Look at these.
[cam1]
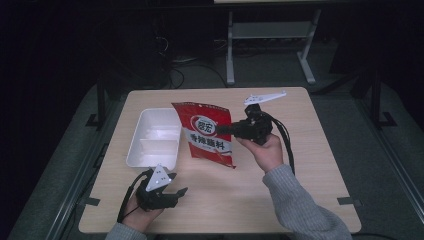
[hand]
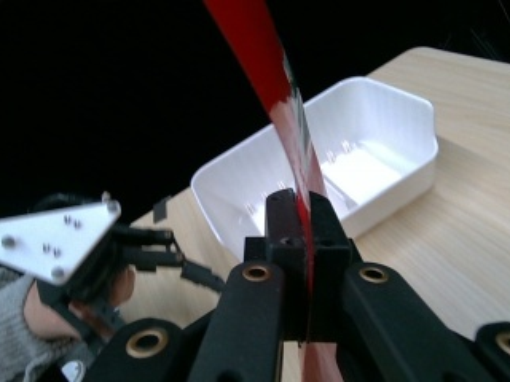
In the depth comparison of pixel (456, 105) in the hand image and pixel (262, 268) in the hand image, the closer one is pixel (262, 268) in the hand image.
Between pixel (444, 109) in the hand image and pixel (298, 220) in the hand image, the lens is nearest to pixel (298, 220) in the hand image.
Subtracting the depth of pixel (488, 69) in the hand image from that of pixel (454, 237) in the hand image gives -15.5 centimeters.
